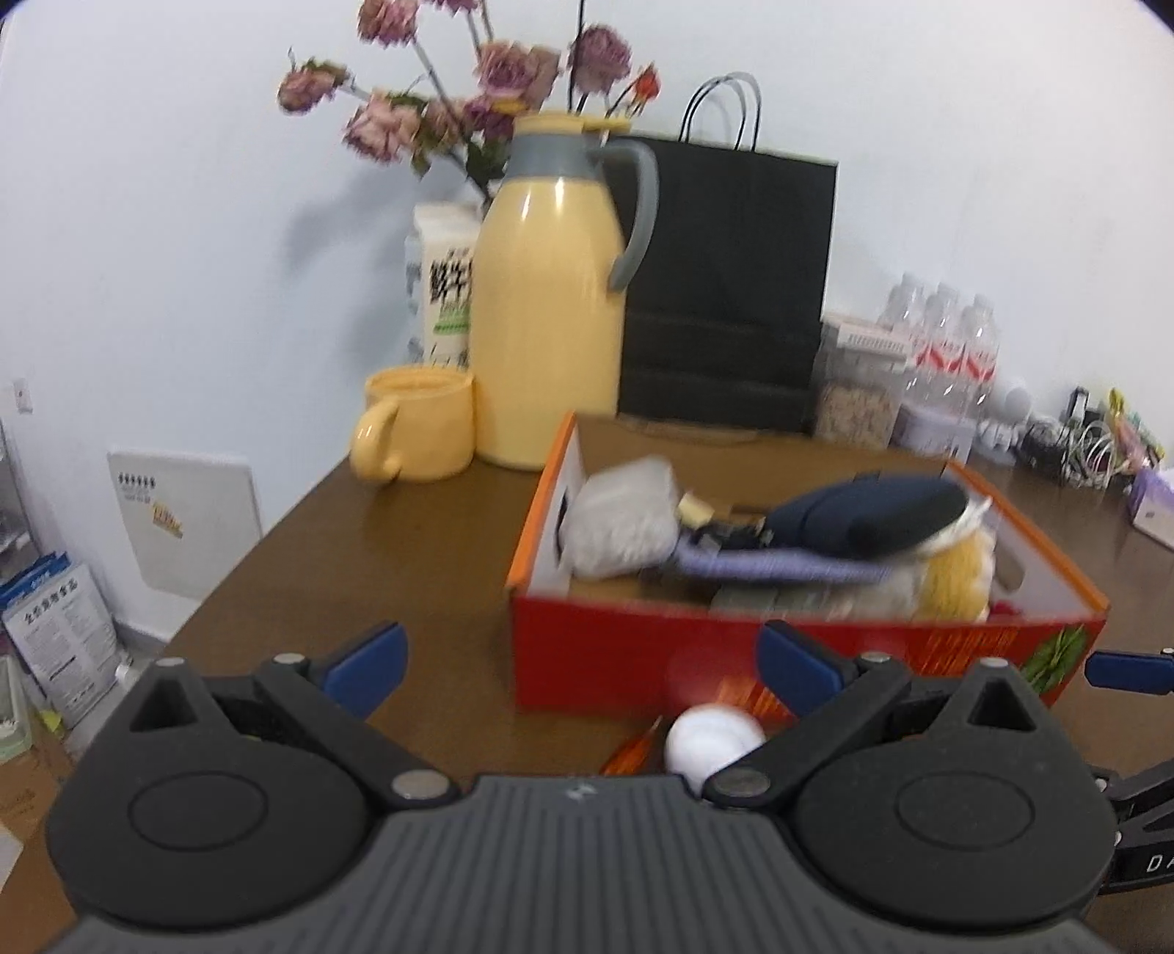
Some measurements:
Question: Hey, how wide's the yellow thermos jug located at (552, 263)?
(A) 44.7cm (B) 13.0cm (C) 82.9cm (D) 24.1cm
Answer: (B)

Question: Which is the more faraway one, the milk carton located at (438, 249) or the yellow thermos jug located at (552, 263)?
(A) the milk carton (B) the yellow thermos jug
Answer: (A)

